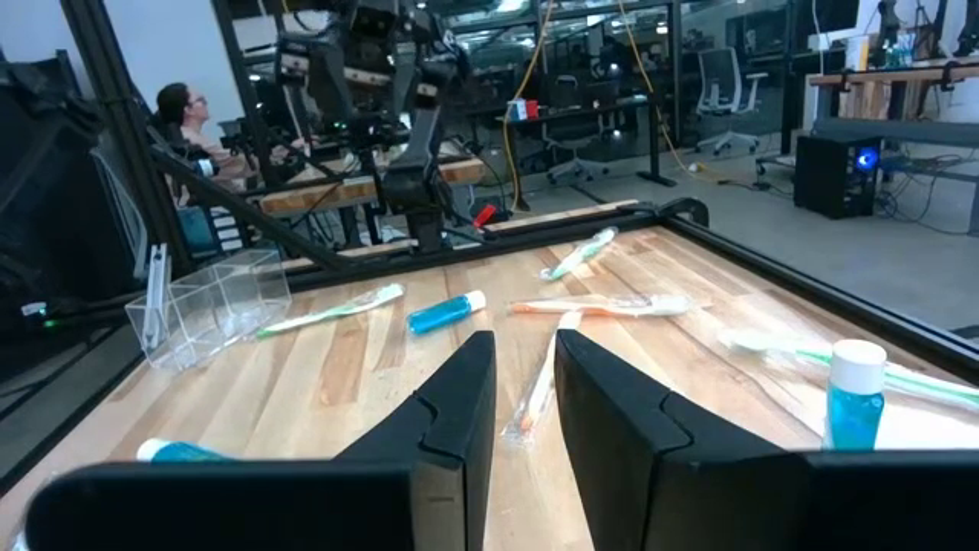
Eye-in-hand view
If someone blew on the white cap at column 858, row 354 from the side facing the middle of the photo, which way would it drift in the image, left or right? Right
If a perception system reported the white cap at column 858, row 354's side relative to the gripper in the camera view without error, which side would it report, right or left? Right
